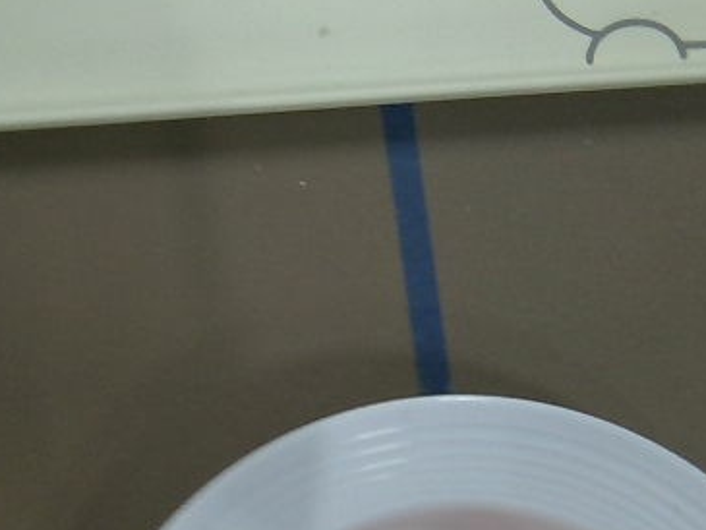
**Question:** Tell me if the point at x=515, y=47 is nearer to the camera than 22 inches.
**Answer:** Yes.

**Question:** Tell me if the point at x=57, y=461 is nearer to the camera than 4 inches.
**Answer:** No.

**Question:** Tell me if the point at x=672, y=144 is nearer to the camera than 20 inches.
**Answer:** Yes.

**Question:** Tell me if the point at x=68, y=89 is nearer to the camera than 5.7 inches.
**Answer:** No.

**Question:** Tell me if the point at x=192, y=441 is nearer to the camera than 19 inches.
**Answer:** Yes.

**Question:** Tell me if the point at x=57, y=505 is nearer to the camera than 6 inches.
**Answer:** No.

